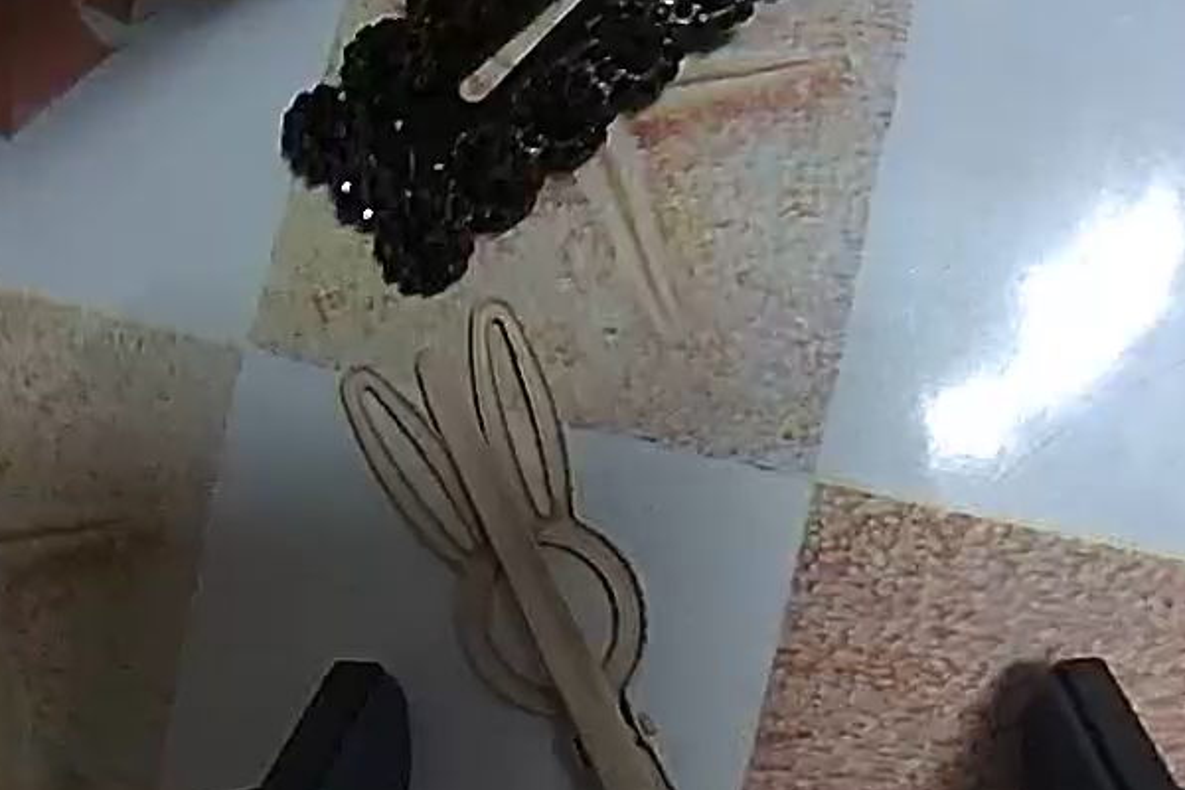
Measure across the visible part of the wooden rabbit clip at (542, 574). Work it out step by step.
Real size ≈ 1.8 cm
Endpoints: (458, 615), (613, 541)
Size in pixels = √((613 − 458)² + (615 − 541)²) = 172 px
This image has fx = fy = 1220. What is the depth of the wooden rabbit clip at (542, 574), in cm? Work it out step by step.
Distance = focal length × real size ÷ size in pixels = 1220 × 1.8 ÷ 172 = 12.8 cm
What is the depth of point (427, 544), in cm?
12.6
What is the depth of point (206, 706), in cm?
12.4
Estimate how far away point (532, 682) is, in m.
0.124
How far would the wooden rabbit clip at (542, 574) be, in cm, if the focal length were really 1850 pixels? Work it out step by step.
Distance = focal length × real size ÷ size in pixels = 1850 × 1.8 ÷ 172 = 19.4 cm
